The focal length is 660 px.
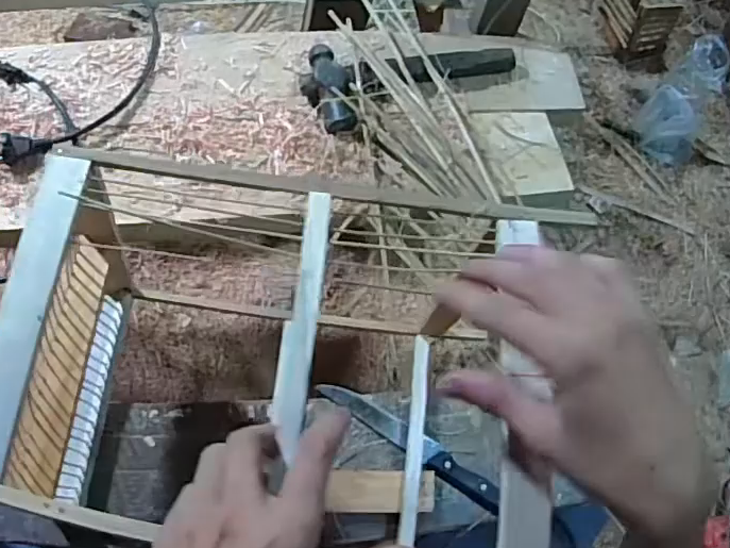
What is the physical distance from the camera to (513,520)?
1.067ft

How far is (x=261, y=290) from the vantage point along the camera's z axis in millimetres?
1059

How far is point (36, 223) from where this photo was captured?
33.3cm

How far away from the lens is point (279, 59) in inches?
27.83

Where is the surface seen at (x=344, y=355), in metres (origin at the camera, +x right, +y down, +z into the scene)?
(-0.029, 0.125, 1.007)

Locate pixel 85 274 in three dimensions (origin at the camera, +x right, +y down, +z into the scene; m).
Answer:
(-0.198, 0.003, 0.438)

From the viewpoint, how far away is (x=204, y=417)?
0.524 meters

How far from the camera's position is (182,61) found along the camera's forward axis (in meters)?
0.680

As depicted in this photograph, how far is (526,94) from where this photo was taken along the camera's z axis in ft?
2.542

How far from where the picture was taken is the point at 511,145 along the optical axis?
0.744m

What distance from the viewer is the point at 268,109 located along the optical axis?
67.9 centimetres
